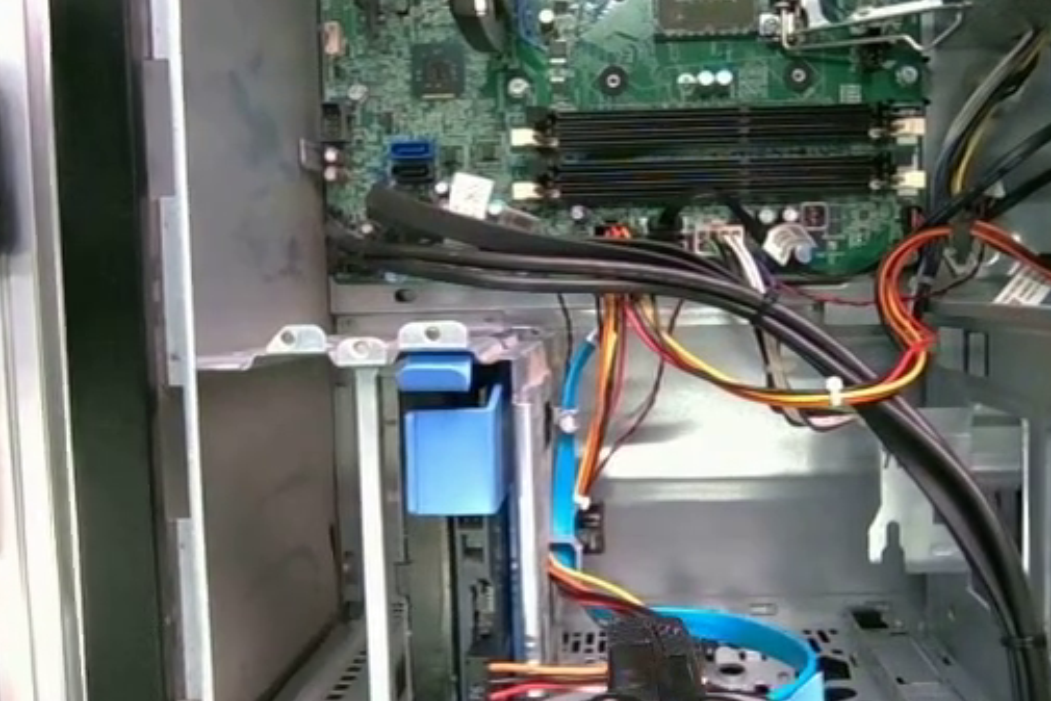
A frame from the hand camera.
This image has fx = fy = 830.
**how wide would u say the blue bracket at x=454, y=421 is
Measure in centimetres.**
2.5

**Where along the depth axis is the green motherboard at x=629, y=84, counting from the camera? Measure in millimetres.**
337

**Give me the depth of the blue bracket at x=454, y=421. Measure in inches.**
8.0

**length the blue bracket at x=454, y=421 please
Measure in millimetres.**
40

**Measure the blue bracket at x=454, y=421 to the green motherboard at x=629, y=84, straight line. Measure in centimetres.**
18.8

